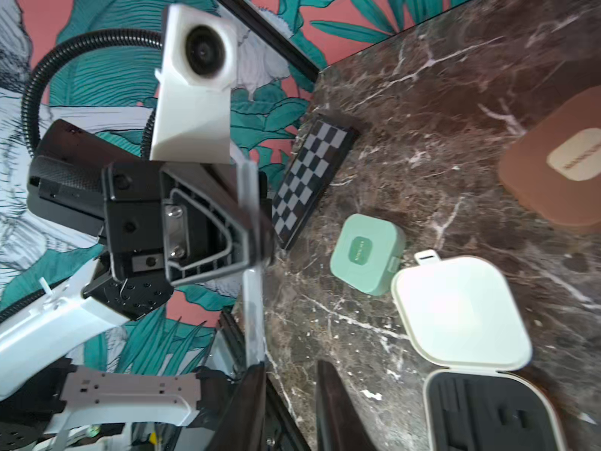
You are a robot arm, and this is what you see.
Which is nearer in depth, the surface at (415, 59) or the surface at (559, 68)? surface at (559, 68)
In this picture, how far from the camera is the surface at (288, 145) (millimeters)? 791
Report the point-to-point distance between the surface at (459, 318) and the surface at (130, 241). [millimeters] 305
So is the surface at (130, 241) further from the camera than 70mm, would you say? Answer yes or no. Yes
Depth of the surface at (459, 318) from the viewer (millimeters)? 271
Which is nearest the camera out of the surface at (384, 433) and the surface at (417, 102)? surface at (384, 433)
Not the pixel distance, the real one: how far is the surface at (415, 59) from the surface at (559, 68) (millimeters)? 219
